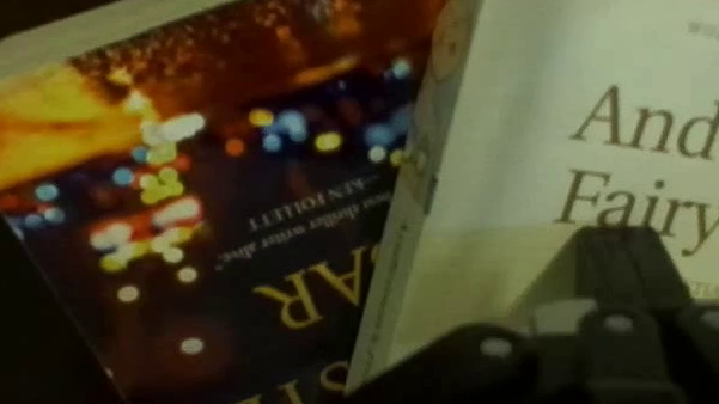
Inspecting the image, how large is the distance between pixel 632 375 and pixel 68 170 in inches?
4.15

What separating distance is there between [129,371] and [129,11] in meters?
0.071

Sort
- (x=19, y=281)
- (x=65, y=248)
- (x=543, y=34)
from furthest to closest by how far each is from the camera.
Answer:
(x=19, y=281)
(x=65, y=248)
(x=543, y=34)

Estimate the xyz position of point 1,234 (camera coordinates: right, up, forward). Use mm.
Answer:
(-76, -7, 200)

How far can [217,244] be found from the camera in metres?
0.175

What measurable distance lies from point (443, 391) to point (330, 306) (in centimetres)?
7.6

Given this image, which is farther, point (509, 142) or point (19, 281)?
point (19, 281)

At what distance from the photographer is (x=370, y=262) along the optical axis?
18.1cm

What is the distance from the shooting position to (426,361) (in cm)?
11.8

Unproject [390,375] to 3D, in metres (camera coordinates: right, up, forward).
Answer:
(0.004, -0.023, 0.115)

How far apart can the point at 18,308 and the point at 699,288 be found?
14.8 cm

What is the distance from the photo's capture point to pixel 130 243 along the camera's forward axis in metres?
0.172

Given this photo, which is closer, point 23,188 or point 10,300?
point 23,188

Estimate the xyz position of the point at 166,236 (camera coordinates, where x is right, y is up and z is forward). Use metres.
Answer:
(-0.036, -0.006, 0.172)

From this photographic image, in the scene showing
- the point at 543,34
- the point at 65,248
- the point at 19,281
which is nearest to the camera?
the point at 543,34

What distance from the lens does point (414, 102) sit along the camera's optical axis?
168mm

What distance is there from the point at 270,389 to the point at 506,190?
6.9 centimetres

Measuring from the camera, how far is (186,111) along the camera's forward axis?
0.534 feet

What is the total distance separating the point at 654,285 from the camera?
139 millimetres

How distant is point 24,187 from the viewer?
16.3 cm

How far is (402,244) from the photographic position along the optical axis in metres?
0.170

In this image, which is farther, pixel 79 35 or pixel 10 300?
pixel 10 300
